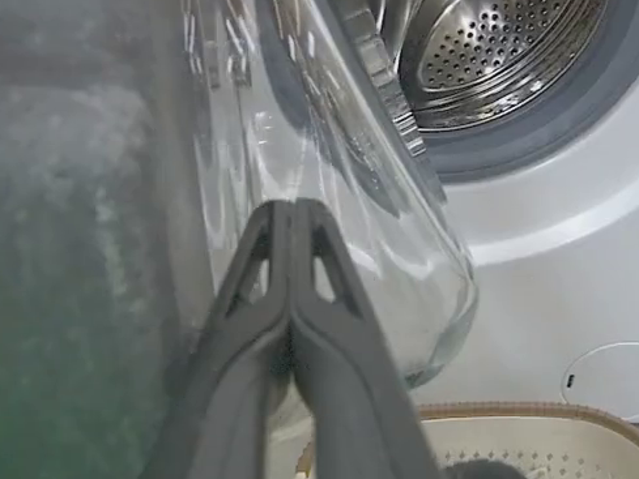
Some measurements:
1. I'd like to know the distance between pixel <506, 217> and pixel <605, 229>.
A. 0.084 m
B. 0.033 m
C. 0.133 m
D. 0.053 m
A. 0.084 m
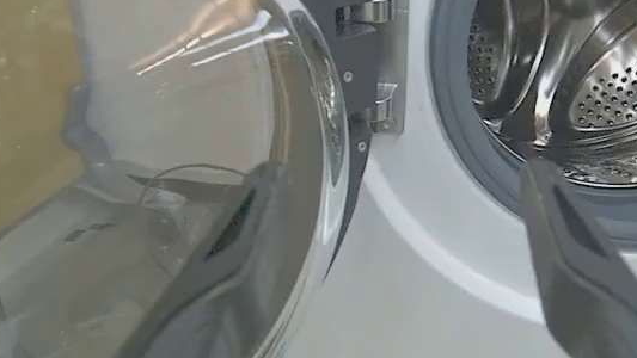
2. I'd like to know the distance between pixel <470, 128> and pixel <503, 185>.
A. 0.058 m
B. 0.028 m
A. 0.058 m
